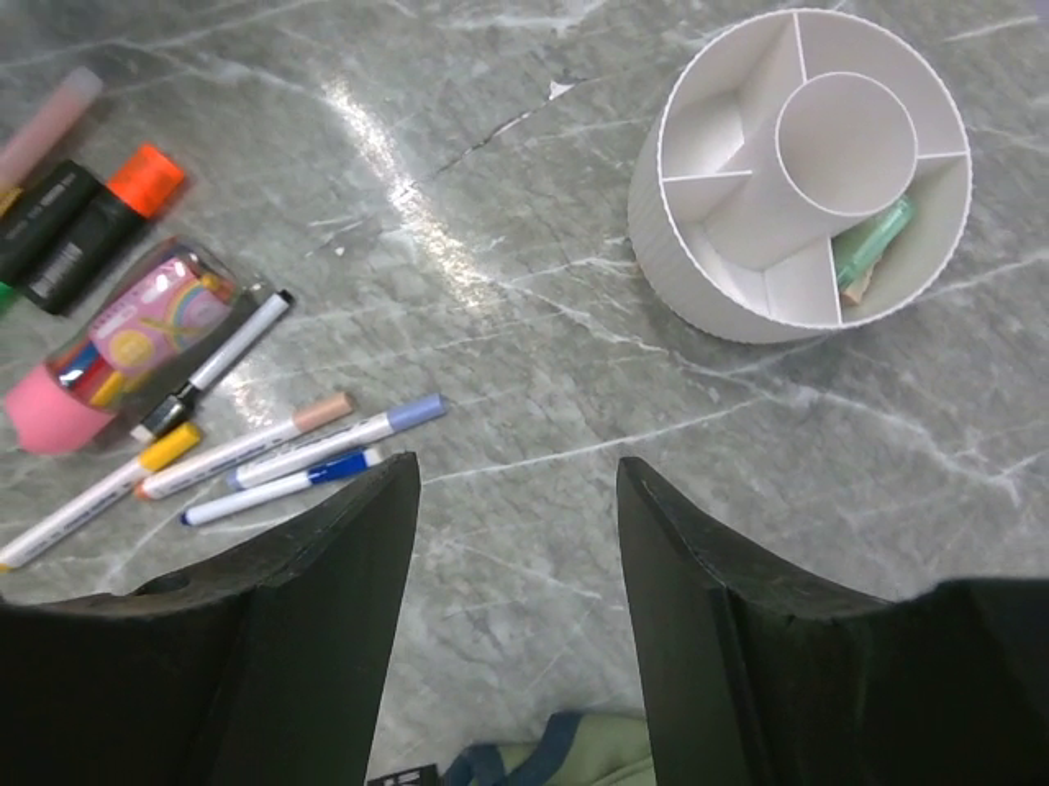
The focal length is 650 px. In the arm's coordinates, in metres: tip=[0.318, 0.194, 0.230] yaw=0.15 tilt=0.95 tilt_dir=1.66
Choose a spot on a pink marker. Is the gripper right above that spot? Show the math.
Pink marker: pixel (68, 105)
Where the gripper would land: (503, 450)
Offset right in the image ≈ -0.235 m
Offset up in the image ≈ 0.186 m
Image right, in the arm's axes = (cos(yaw), sin(yaw)) = (cos(0.15), sin(0.15)) = (0.989, 0.149)
Image up, in the arm's axes = (-sin(yaw), cos(yaw)) = (-0.149, 0.989)
Move = offset right · image right + offset up · image up = -0.235 · (0.989, 0.149) + 0.186 · (-0.149, 0.989) = (-0.260, 0.149) m
Target = tip + move = (0.318, 0.194) + (-0.260, 0.149) = (0.058, 0.343) m
Distance to move = √((-0.260)² + 0.149²) = 0.300 m
Lined up (within 0.02 m)? 0.300 ≥ 0.02, so no
